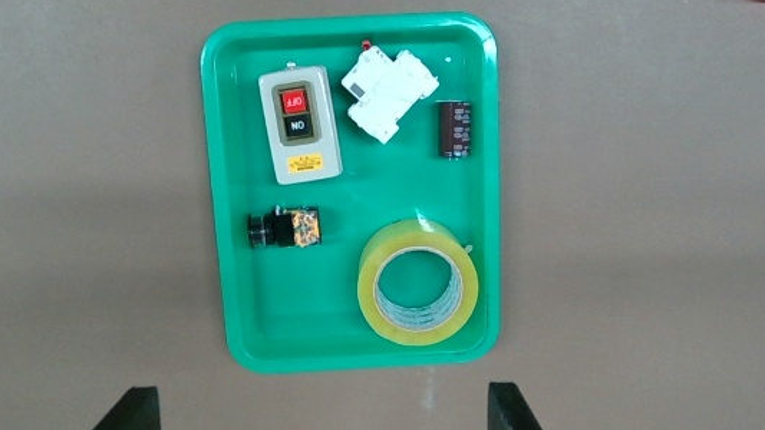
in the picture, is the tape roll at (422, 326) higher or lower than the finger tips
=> higher
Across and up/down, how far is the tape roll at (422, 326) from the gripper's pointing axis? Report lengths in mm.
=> right 67 millimetres, then down 100 millimetres
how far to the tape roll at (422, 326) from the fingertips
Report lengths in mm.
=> about 369 millimetres
